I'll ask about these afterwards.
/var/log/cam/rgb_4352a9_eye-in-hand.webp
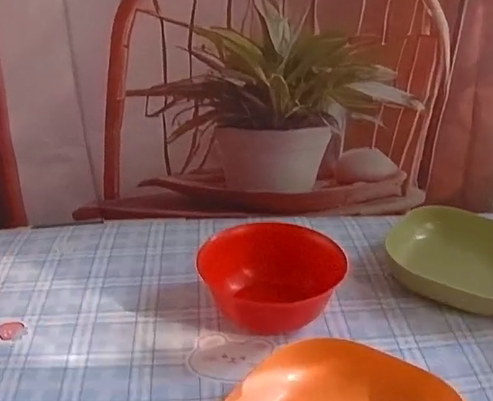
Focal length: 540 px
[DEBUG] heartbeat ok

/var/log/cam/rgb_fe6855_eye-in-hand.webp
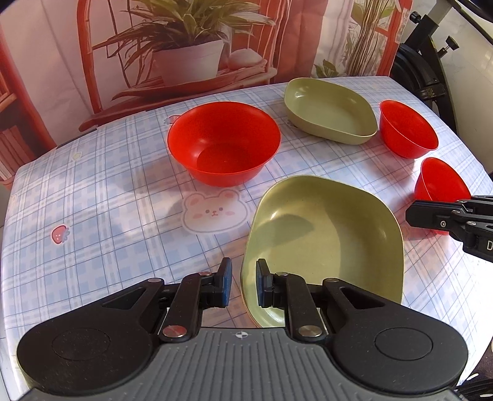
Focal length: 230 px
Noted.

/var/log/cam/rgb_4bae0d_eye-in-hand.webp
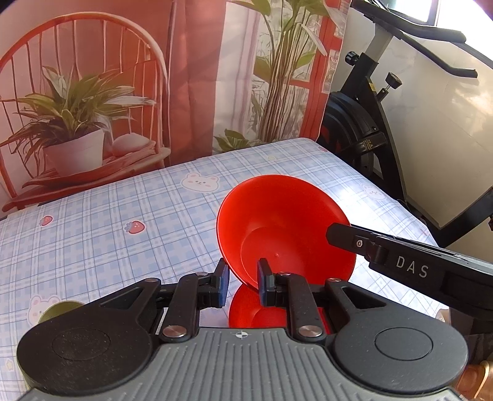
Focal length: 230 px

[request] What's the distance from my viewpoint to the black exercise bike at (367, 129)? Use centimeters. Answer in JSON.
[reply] {"estimate_cm": 66.5}
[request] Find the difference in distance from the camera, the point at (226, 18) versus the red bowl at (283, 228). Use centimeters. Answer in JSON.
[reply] {"estimate_cm": 14.6}
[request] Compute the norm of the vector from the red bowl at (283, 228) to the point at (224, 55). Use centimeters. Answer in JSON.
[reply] {"estimate_cm": 41.7}
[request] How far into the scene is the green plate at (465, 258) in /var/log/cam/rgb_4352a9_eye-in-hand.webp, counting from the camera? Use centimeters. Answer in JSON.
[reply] {"estimate_cm": 50.8}
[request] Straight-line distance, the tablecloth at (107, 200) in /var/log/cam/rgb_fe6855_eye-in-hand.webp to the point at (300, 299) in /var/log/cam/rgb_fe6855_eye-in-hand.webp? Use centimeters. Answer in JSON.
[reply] {"estimate_cm": 24.5}
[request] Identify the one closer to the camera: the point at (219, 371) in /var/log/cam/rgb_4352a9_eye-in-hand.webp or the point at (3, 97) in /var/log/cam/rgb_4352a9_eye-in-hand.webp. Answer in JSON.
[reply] {"estimate": "point at (219, 371) in /var/log/cam/rgb_4352a9_eye-in-hand.webp"}
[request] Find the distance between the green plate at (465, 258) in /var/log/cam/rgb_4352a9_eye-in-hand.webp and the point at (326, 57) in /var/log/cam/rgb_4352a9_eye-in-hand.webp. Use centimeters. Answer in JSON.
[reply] {"estimate_cm": 28.1}
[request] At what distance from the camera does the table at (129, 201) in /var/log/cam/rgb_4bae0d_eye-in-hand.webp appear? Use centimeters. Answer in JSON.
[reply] {"estimate_cm": 35.2}
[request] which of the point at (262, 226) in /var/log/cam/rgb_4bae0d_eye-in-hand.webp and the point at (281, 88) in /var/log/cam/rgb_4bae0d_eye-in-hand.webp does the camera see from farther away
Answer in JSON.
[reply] {"estimate": "point at (281, 88) in /var/log/cam/rgb_4bae0d_eye-in-hand.webp"}
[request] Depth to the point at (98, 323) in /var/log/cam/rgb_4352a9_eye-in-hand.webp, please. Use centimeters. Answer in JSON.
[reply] {"estimate_cm": 42.8}
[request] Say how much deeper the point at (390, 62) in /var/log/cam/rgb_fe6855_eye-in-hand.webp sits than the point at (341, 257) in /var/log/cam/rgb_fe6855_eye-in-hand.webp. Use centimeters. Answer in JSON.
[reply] {"estimate_cm": 38.1}
